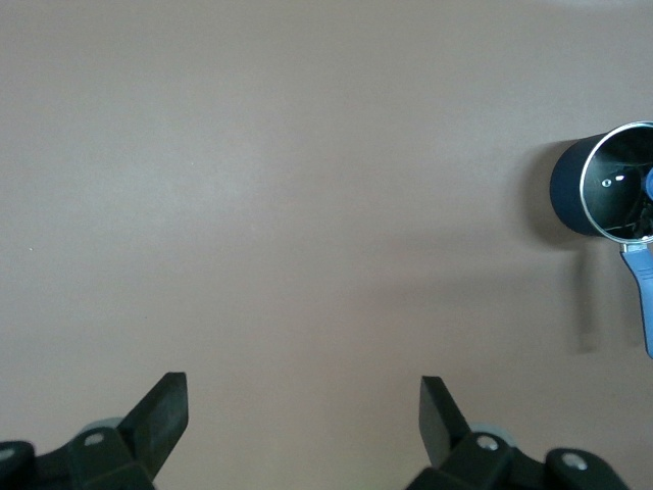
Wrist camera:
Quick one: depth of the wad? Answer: I don't see the wad anywhere in the frame.
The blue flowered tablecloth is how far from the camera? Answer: I can't find the blue flowered tablecloth in this picture.
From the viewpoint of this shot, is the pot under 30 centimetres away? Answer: no
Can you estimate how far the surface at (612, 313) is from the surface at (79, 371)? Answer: about 89.3 centimetres
